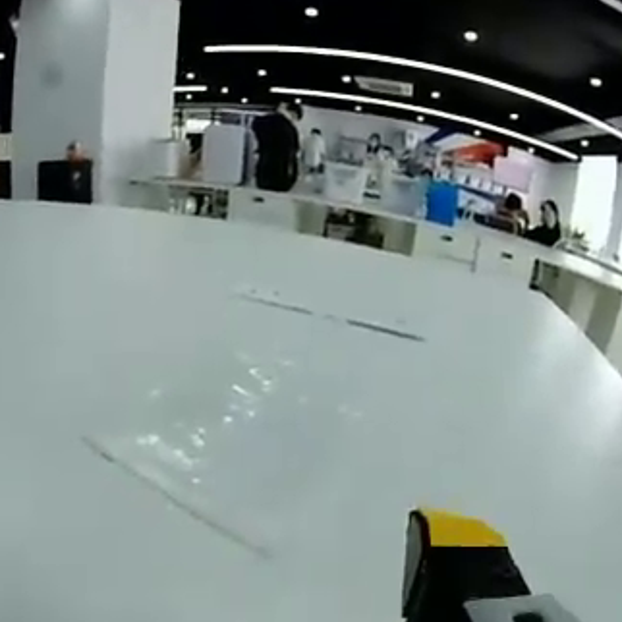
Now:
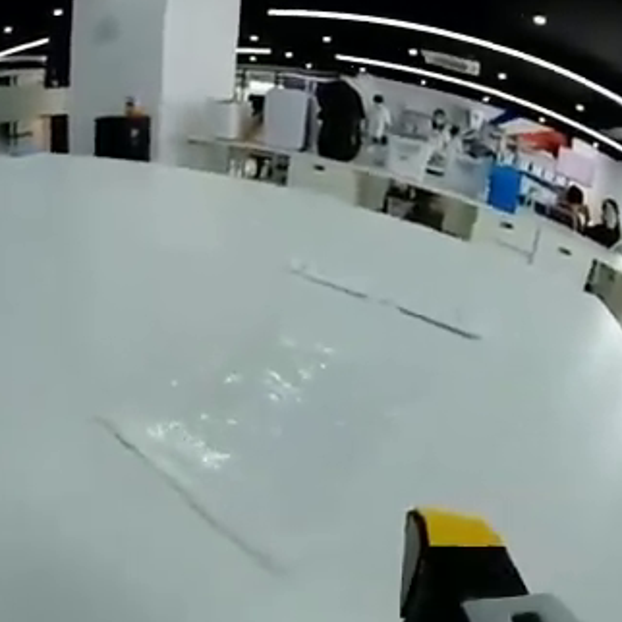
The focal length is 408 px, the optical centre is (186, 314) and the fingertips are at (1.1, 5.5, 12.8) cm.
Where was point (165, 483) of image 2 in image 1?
[146, 488]
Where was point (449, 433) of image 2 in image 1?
[409, 426]
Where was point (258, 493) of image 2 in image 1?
[235, 490]
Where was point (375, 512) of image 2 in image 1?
[350, 499]
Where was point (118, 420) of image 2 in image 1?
[94, 436]
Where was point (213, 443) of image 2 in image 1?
[187, 450]
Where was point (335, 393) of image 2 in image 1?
[297, 400]
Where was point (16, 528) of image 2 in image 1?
[3, 541]
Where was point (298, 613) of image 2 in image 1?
[291, 593]
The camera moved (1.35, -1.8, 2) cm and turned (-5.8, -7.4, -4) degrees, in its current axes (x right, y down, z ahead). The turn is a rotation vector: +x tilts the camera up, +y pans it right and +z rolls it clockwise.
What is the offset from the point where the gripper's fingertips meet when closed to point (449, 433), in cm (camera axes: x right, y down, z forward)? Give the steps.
Match in image 1: (409, 426)
Lens distortion: too large to triangulate
Estimated depth ≈ 28.5 cm
Right of the camera ≈ 22.4 cm
Down from the camera ≈ 10.2 cm
From the fingertips = (right, down, depth) − fingertips = (22.4, 10.2, 28.5) − (1.1, 5.5, 12.8) = (21.3, 4.7, 15.7) cm
Would closing now pinch that exact spot? no
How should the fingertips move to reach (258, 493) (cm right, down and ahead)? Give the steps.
Match in image 1: (235, 490)
Lens distortion: large, but it mostly cancels out here
With the camera's turn undone = (235, 490) rotated by (5.8, 7.4, 4) degrees = (276, 451)
Disparity in y = 451 − 493 = -42 px
Pixels from centre = 451 − 314 = 137 px
Depth = (focal length × move down − pixels from centre × move ahead) ÷ disparity = (408 × (-1.8) − 137 × 2) ÷ (-42) = (-734.4 − 274) ÷ (-42) = -1008.4 ÷ (-42) = 24.0 cm
Right of the camera ≈ 4.6 cm
Down from the camera ≈ 11.4 cm
From the fingertips = (right, down, depth) − fingertips = (4.6, 11.4, 24.0) − (1.1, 5.5, 12.8) = (3.5, 5.9, 11.2) cm
Would closing now pinch that exact spot? no
